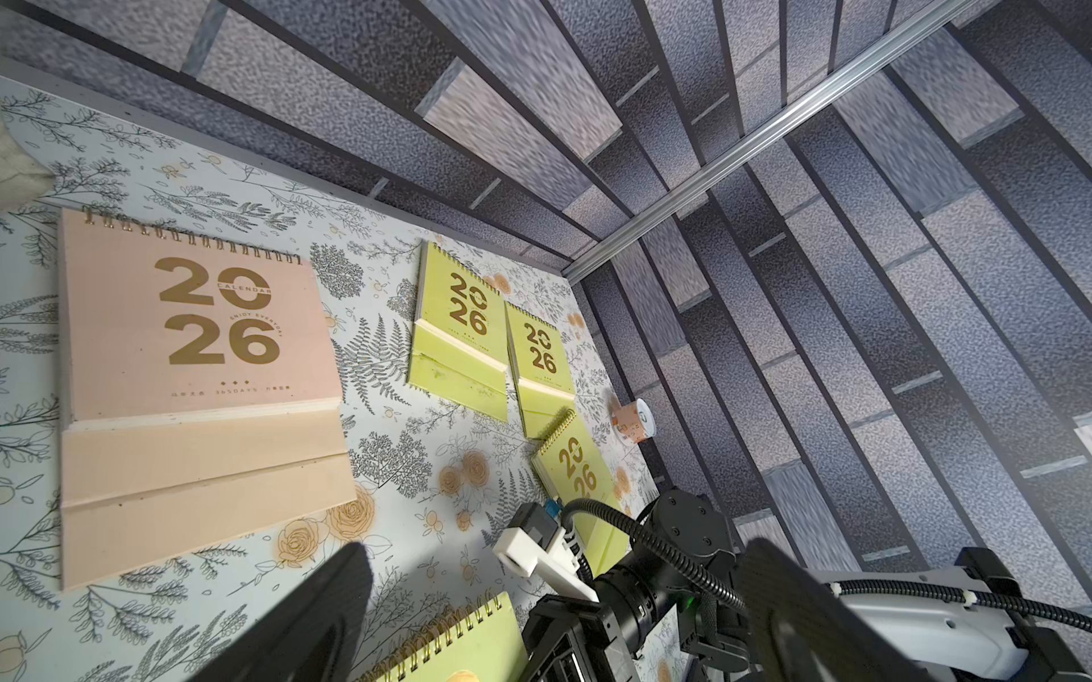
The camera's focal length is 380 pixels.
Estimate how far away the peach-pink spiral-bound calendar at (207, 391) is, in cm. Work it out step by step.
Actual size: about 21.1 cm
Endpoints: (206, 237), (208, 544)
Size in pixels = sqrt((208 - 206)^2 + (544 - 237)^2) = 307 px
Distance from the camera = focal length * actual size / size in pixels = 380 * 21.1 / 307 = 26.1 cm
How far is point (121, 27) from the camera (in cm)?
29.1
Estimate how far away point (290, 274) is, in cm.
34.4
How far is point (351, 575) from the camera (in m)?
0.088
